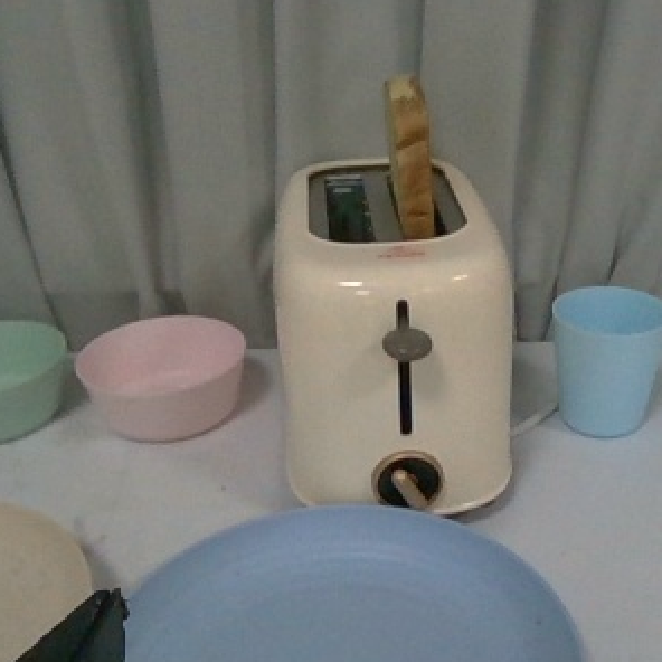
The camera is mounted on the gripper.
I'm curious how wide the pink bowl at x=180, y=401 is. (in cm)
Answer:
11 cm wide.
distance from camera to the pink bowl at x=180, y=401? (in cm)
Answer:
About 59 cm from the camera.
